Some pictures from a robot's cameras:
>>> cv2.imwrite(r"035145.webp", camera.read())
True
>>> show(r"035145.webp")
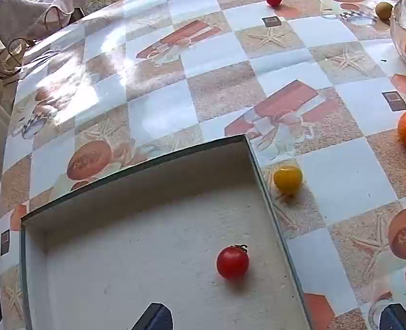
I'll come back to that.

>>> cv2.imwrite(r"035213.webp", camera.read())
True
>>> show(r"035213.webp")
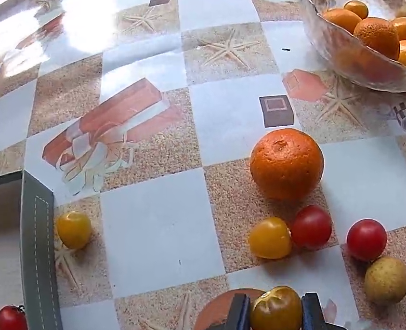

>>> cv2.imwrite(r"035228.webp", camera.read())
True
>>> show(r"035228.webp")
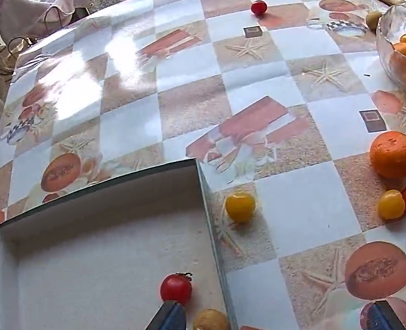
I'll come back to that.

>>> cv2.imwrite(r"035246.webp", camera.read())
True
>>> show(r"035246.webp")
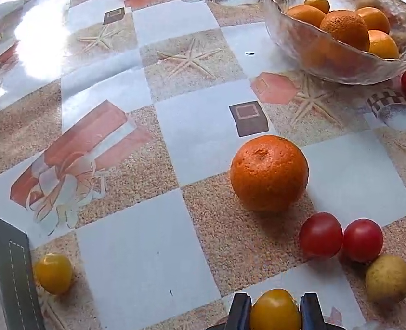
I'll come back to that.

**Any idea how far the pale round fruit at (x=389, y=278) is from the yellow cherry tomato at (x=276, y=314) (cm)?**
6 centimeters

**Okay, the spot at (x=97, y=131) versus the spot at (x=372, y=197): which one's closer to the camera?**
the spot at (x=372, y=197)

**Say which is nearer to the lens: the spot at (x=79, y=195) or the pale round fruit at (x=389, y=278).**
the pale round fruit at (x=389, y=278)

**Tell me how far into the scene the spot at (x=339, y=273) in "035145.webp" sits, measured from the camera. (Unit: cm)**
18 centimeters

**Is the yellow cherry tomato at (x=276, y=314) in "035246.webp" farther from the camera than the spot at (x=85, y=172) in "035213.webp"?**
no

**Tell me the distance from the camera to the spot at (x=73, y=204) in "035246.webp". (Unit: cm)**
16 centimeters

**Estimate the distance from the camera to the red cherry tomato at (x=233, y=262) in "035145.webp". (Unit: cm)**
18 centimeters

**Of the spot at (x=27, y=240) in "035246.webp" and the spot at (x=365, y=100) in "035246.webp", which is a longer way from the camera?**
the spot at (x=365, y=100) in "035246.webp"

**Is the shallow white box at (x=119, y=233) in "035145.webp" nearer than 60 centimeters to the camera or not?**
yes

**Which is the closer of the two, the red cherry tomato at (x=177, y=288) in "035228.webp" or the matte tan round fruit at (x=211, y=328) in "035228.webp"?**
the matte tan round fruit

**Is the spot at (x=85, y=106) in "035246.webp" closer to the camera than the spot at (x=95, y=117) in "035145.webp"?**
yes

